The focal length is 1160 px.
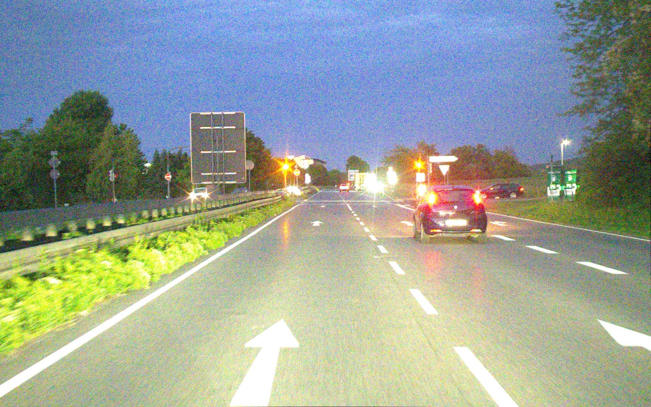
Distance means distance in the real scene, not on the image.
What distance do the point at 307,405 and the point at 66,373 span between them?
7.76ft

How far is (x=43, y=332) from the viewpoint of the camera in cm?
1133

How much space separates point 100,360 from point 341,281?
8.54 m

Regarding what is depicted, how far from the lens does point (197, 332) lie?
12.2m

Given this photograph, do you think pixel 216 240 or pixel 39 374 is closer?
pixel 39 374

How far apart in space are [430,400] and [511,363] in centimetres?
193

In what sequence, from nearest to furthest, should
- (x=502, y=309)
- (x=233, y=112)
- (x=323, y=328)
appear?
(x=323, y=328) < (x=502, y=309) < (x=233, y=112)

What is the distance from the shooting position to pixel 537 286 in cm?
1768

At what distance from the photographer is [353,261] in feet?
75.4

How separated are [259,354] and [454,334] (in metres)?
2.38

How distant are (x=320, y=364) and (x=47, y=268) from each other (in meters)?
5.23

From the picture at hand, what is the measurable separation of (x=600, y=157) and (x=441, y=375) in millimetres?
46214

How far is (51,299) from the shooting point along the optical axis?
38.6 feet

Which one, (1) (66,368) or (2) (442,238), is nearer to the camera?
(1) (66,368)

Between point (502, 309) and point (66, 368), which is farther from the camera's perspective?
point (502, 309)

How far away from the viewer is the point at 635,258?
2377cm

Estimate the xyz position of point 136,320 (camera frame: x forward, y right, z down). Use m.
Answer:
(13.18, -2.12, 1.36)

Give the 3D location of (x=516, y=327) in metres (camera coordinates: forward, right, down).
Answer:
(12.56, 2.09, 1.37)

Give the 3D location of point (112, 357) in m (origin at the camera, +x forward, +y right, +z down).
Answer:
(10.27, -1.86, 1.39)

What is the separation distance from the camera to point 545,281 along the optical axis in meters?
18.4

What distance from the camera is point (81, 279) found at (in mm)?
13794

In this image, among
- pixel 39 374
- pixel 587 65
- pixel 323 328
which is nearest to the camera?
pixel 39 374

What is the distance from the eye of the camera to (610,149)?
5037 centimetres
